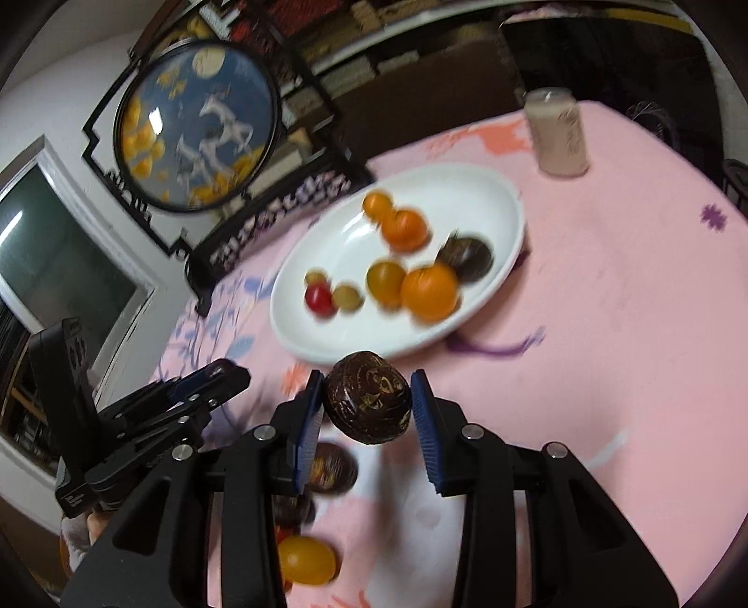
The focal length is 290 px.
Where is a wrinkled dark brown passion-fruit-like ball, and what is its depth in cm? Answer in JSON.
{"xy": [368, 403], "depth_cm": 10.7}
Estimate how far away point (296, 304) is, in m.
0.293
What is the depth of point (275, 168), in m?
1.136
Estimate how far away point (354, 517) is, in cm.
14.3
